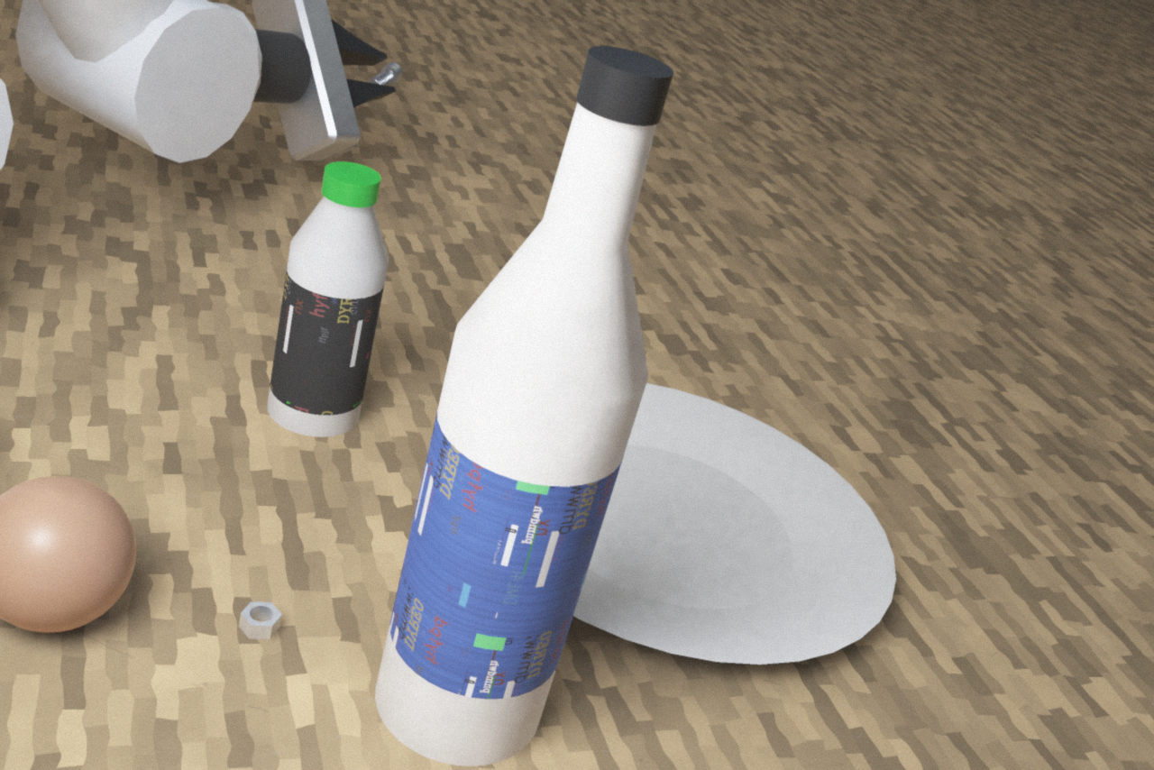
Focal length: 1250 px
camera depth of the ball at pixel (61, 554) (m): 0.510
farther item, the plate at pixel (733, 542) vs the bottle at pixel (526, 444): plate
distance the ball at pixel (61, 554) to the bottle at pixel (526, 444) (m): 0.205
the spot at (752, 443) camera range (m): 0.811
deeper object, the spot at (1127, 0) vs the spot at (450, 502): spot at (1127, 0)
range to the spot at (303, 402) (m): 0.709
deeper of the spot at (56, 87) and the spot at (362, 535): spot at (56, 87)
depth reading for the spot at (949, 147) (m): 1.633
